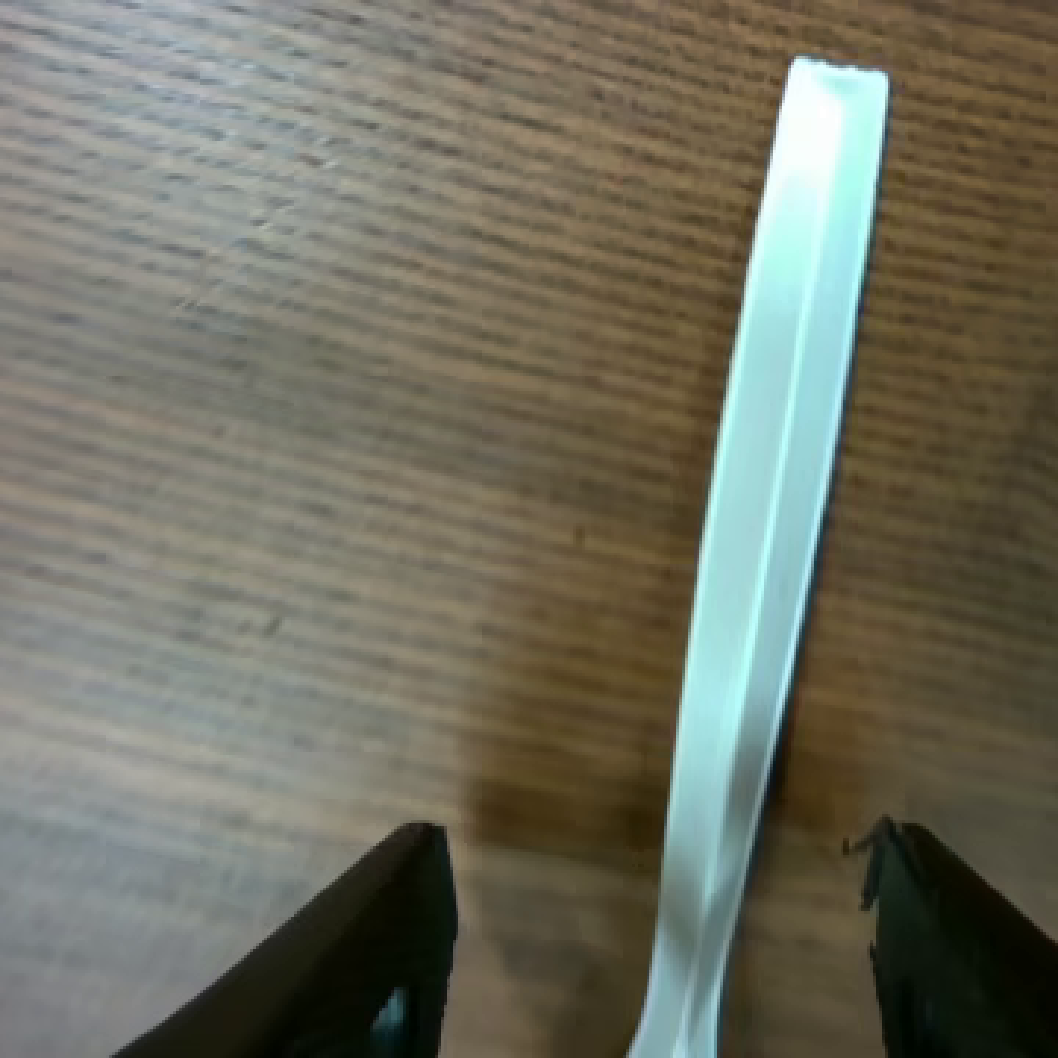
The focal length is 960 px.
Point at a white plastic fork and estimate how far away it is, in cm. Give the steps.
Position in the image: (792, 365)
Endpoints: (700, 554), (810, 573)
Span in the image = sqrt((810 - 700)^2 + (573 - 554)^2) = 112 px
Physical span ≈ 1.1 cm
Distance from the camera = focal length * physical span / span in the image = 960 * 1.1 / 112 = 9.4 cm
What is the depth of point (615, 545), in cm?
9.7
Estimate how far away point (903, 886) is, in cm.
8.5
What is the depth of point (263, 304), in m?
0.091
